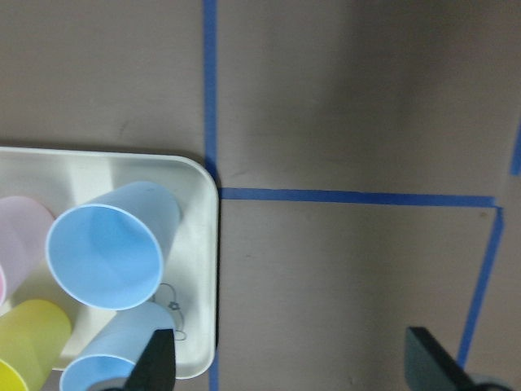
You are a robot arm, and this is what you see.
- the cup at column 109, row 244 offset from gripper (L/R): left by 0.129 m
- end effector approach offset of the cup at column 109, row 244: 0.128 m
